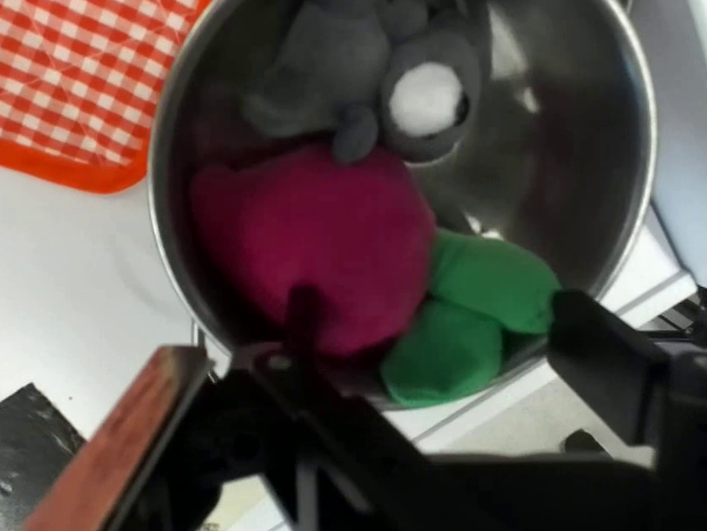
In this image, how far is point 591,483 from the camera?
0.092 metres

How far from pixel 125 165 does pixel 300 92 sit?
0.218 ft

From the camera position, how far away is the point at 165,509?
0.305ft

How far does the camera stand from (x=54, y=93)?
18.1cm

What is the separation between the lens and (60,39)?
0.578ft

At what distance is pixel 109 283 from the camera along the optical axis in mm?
206

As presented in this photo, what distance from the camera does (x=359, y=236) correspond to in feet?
0.506

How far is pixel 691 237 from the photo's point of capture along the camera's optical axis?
0.217 m

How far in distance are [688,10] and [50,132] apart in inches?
6.91

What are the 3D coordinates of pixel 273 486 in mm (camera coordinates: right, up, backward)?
(-16, -43, -119)

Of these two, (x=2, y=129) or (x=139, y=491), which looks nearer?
(x=139, y=491)

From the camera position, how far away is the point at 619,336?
13.7 cm

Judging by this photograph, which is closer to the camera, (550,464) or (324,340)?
(550,464)

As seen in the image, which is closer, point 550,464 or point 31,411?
point 550,464

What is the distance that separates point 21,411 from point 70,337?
3.4cm

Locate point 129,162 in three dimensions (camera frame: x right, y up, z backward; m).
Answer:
(-0.070, 0.032, -0.190)

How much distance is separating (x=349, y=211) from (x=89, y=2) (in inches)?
3.89
